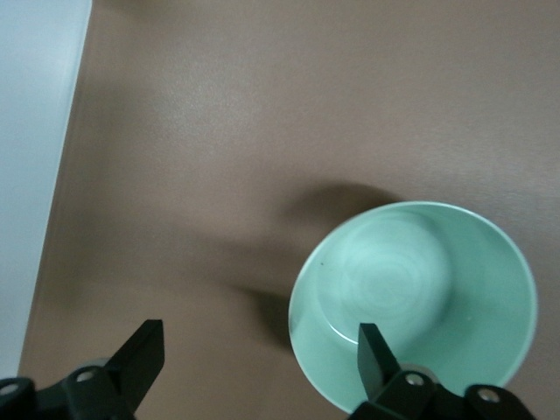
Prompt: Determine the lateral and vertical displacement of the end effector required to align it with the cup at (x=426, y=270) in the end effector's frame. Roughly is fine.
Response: 0.10 metres to the right / 0.02 metres up

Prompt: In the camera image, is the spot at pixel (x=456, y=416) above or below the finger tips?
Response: below

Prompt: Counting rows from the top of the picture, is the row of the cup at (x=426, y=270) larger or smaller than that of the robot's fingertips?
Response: smaller

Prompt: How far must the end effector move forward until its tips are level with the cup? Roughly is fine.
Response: roughly 0.04 metres

